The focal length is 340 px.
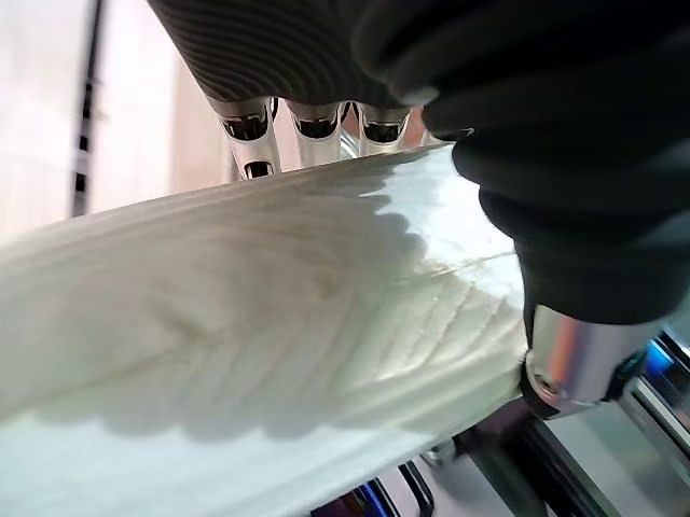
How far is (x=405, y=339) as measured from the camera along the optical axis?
4.20 inches

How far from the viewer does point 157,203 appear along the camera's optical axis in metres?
0.134

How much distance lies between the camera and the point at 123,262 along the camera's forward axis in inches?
4.23

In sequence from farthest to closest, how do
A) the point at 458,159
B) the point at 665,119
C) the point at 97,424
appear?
the point at 97,424 > the point at 458,159 > the point at 665,119

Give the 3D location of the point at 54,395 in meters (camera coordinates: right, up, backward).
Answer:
(-0.084, -0.033, -0.096)

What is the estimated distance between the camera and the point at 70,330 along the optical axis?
0.338ft

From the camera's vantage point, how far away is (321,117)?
0.120 meters

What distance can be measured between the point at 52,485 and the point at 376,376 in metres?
0.081

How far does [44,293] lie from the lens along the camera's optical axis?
0.333 ft

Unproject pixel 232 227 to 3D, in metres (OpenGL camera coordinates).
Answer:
(-0.040, 0.017, -0.114)

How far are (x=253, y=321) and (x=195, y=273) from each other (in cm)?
2.5

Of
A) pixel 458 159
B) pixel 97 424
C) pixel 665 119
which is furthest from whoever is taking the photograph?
pixel 97 424

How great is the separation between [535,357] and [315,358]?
63 mm

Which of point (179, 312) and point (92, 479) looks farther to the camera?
point (179, 312)

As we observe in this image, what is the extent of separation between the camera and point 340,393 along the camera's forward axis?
9.9 centimetres

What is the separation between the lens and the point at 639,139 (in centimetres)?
3.8

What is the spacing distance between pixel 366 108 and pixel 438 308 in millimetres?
73

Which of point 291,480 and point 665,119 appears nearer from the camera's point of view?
point 665,119

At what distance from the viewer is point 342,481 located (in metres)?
0.079

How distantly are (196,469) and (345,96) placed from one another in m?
0.099

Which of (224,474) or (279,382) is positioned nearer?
(224,474)

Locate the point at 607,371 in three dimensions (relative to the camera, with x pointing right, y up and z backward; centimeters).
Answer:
(4.9, -1.8, -6.5)

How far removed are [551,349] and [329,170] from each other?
0.299 ft
